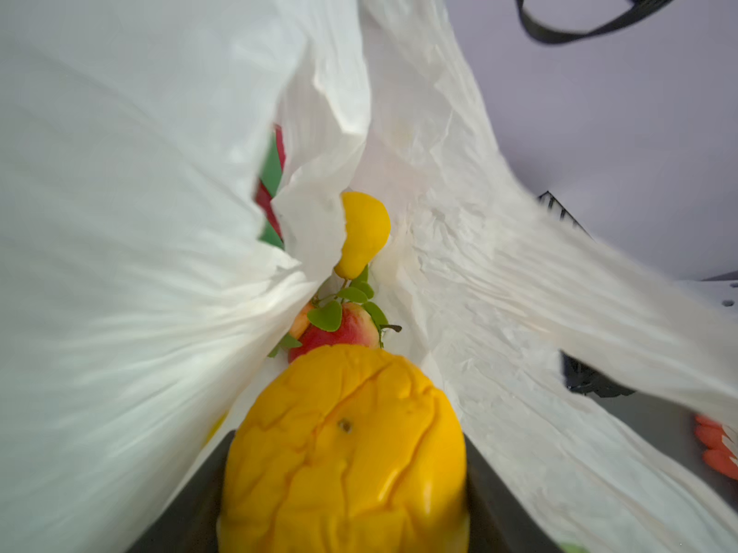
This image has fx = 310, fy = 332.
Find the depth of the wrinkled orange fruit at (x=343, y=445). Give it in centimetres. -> Roughly 6.6 centimetres.
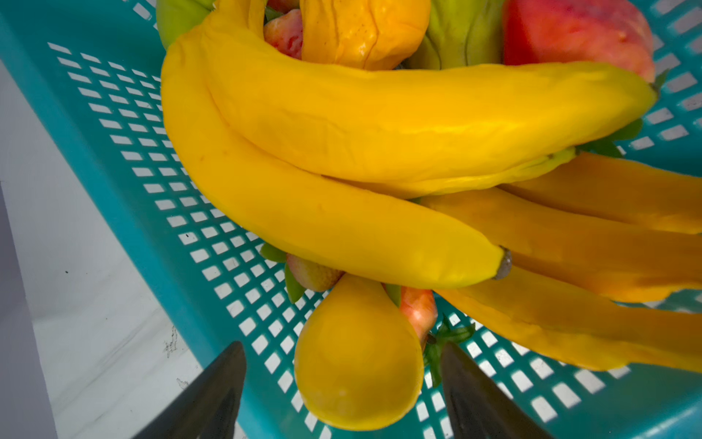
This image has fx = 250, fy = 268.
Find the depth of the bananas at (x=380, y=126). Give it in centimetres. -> Roughly 8.3 centimetres.
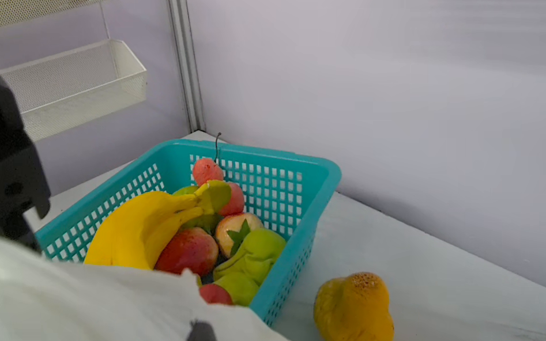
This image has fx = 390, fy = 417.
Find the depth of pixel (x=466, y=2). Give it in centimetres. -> Roughly 41.5 centimetres.
